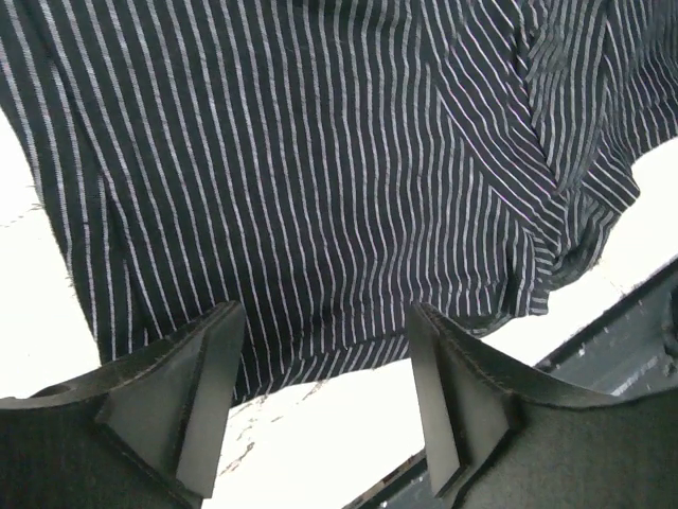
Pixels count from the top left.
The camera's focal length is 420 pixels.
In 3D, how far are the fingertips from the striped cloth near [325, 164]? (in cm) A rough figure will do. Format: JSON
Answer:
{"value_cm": 5}
